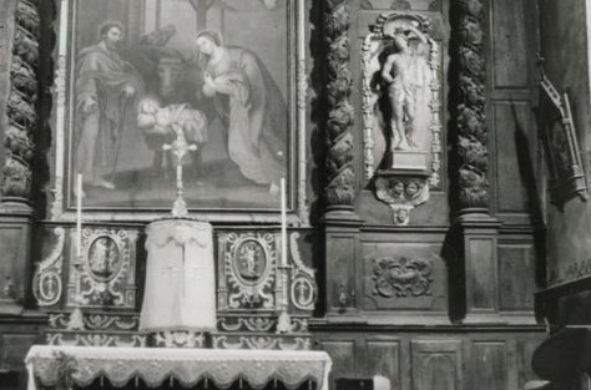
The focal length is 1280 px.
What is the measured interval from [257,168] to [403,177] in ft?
3.96

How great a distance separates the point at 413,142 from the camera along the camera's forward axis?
10613 millimetres

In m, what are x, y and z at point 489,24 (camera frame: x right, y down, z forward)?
(1.64, -1.45, 10.98)

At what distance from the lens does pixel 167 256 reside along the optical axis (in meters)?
9.01

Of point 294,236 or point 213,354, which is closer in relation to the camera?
point 213,354

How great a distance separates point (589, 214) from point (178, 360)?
150 inches

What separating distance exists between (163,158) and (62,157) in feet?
2.70

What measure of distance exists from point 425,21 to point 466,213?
1.74 meters

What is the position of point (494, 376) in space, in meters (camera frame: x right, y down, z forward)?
(1.56, 1.44, 10.21)

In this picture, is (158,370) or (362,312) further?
(362,312)

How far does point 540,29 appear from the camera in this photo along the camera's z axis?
36.1 ft

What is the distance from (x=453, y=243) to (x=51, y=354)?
423 centimetres

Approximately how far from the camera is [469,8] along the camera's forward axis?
423 inches

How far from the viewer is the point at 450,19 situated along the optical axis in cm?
1093

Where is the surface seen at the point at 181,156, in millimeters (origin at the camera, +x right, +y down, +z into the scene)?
(-922, -312, 10290)

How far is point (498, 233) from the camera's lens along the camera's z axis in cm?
1052

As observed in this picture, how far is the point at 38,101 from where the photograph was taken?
10442 millimetres

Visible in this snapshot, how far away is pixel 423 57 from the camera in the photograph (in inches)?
426

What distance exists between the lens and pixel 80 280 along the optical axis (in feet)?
32.9

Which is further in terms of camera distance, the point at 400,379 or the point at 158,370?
the point at 400,379

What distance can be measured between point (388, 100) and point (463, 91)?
24.3 inches
